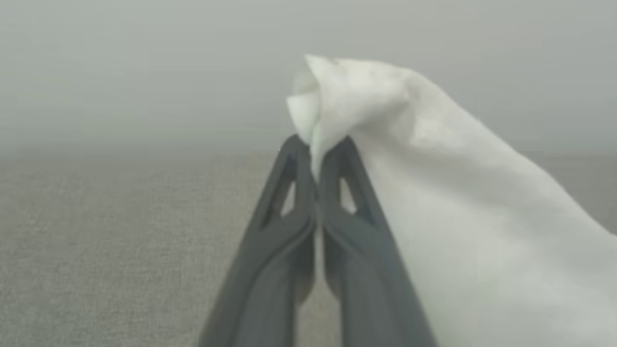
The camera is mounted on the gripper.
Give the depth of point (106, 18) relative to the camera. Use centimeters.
51.6 cm.
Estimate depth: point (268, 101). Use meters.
0.585 m.
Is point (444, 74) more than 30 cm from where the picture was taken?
Yes.
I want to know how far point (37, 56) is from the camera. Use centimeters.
53.4 cm.
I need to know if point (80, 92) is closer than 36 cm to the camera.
No.
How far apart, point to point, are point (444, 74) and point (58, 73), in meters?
0.428 m.
